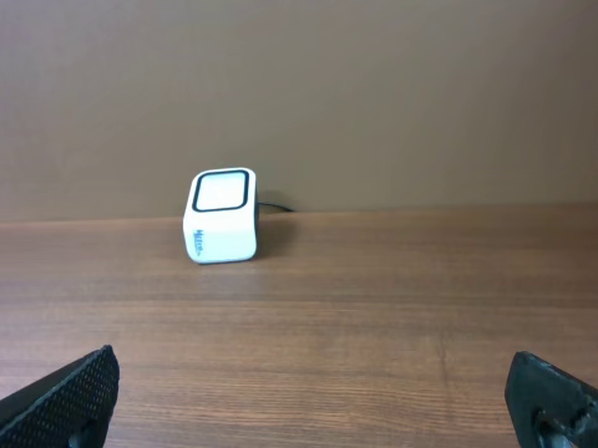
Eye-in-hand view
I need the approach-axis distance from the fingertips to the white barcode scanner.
0.39 m

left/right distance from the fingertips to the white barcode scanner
left 0.12 m

